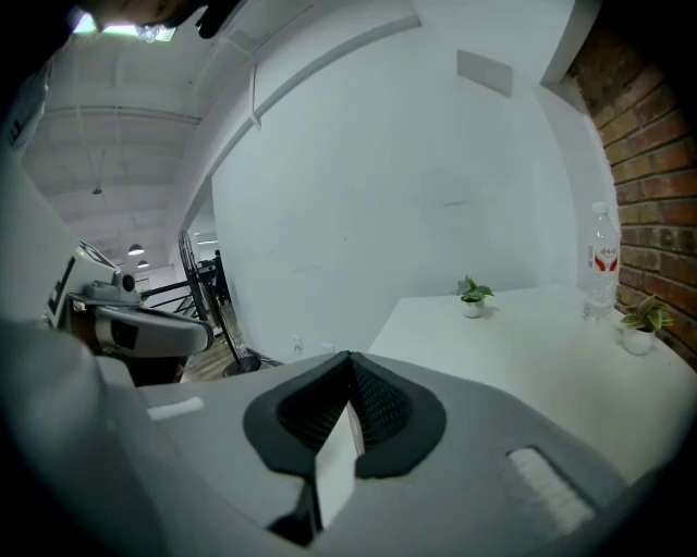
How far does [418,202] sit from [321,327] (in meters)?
0.81

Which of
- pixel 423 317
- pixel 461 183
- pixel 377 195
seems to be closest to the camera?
pixel 423 317

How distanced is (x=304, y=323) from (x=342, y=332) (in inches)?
11.12

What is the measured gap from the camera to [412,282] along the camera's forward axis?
626 mm

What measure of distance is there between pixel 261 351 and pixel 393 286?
4.952 ft

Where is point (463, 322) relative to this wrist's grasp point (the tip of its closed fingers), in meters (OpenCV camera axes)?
(0.266, 0.058, 0.217)

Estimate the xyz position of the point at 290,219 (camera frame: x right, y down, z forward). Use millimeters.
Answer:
(-331, -306, 871)

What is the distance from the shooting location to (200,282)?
115.2 cm

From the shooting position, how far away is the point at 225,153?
1.11 metres

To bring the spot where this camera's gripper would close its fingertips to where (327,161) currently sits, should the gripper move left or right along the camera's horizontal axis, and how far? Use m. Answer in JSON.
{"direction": "left", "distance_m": 0.097}

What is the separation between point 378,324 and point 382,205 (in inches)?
20.72

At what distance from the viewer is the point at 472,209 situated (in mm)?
466

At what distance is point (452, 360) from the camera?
229 mm

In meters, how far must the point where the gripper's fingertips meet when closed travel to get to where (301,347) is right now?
1.13

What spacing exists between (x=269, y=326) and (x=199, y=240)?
2.85m

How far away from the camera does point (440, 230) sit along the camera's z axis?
536 mm

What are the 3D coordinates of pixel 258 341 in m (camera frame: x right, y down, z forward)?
(-0.882, 0.657, 1.422)

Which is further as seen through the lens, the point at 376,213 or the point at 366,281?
the point at 366,281

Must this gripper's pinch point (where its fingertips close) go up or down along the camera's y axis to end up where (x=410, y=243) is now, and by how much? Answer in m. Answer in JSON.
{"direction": "up", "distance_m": 0.169}

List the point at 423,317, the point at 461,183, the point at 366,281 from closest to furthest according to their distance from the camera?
the point at 423,317
the point at 461,183
the point at 366,281

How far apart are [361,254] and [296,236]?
15.50 inches

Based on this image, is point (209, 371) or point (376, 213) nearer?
point (376, 213)

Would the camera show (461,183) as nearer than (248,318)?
Yes

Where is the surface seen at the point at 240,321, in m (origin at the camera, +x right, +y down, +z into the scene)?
(-1.183, 0.520, 1.562)

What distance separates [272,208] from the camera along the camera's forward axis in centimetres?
92.6

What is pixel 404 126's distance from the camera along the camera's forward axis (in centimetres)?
49.7

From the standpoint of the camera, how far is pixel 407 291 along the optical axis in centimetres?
64.2
